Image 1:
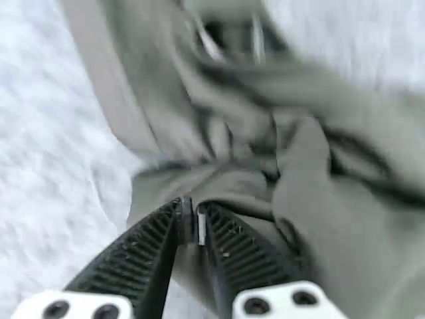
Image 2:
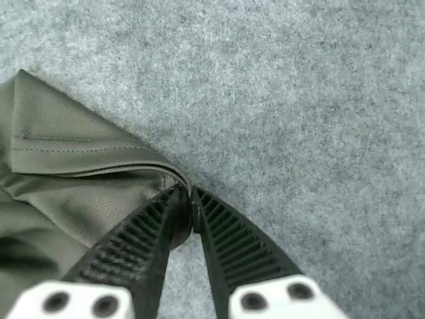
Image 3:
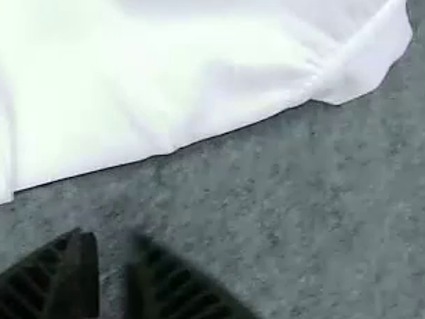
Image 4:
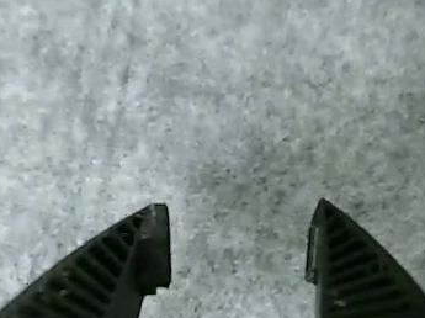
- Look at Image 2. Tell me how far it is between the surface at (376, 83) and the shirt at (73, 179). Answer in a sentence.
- The surface at (376, 83) and the shirt at (73, 179) are 15.5 cm apart.
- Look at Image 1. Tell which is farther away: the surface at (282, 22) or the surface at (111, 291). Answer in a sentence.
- Depth comparison of the surface at (282, 22) and the surface at (111, 291): the farther is the surface at (282, 22).
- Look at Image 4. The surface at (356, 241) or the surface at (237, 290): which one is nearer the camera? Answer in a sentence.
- Between the surface at (356, 241) and the surface at (237, 290), the one closer to the camera is the surface at (356, 241).
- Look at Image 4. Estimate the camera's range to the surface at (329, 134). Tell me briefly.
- The camera depth at the surface at (329, 134) is 13.1 cm.
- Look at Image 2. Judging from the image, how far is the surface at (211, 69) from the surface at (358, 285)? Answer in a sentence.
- The surface at (211, 69) and the surface at (358, 285) sit about 12.7 cm from each other.
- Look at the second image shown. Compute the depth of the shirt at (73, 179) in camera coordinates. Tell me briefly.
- The camera depth at the shirt at (73, 179) is 14.2 cm.
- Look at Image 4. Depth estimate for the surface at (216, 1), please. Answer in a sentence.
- The range from the camera to the surface at (216, 1) is 12.7 cm.
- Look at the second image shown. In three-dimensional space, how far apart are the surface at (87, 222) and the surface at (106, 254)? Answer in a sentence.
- Measured point to point, the surface at (87, 222) and the surface at (106, 254) are 5.4 cm apart.
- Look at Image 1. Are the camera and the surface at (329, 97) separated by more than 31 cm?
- no
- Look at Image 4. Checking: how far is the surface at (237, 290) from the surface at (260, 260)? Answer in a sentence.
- Measured point to point, the surface at (237, 290) and the surface at (260, 260) are 1.0 cm apart.
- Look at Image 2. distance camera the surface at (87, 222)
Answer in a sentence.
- By my estimate, the surface at (87, 222) is 13.9 cm from the camera.
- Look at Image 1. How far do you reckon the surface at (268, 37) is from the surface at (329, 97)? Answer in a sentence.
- distance from the surface at (268, 37) to the surface at (329, 97) is roughly 4.5 cm
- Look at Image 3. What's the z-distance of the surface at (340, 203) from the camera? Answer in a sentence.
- The distance from the camera to the surface at (340, 203) is 30.1 cm.
